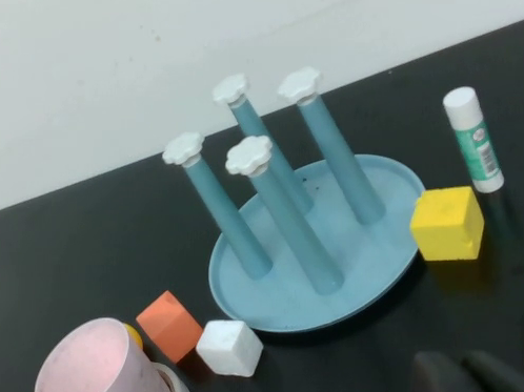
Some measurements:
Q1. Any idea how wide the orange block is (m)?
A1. 0.042m.

